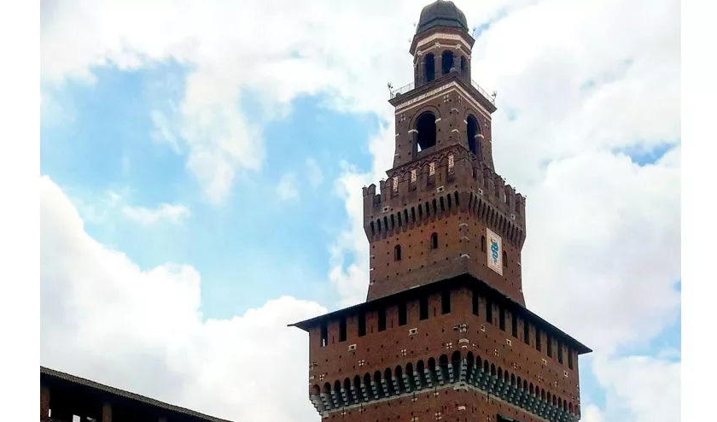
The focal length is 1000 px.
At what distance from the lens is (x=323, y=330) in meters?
50.3

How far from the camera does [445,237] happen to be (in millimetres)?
50088

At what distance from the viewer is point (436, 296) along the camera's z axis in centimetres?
4640

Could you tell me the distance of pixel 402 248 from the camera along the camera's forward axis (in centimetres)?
5159

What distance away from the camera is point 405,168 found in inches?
2097

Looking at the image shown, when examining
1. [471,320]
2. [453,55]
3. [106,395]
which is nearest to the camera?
[106,395]

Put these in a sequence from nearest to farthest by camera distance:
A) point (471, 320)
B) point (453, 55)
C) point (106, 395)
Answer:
point (106, 395) < point (471, 320) < point (453, 55)

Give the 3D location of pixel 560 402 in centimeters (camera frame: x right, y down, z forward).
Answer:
(1022, 970, 5071)

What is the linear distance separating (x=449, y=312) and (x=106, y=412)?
16.3 m

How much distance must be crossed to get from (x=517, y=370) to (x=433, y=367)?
191 inches

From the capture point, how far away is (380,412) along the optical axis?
47038mm

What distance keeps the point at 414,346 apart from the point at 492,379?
3828 millimetres

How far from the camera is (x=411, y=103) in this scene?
181 ft

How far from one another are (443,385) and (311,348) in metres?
8.37

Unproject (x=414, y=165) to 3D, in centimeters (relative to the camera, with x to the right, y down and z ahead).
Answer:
(295, -241, 5293)

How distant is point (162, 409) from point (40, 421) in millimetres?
6770

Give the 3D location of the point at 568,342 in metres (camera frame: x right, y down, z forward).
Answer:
(10.98, 6.87, 52.49)

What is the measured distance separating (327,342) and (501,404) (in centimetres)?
919

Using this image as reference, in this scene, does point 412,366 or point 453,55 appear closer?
point 412,366

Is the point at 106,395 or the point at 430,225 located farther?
the point at 430,225

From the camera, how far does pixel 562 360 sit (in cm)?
5196

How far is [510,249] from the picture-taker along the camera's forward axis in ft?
175

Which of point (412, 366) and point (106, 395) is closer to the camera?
point (106, 395)
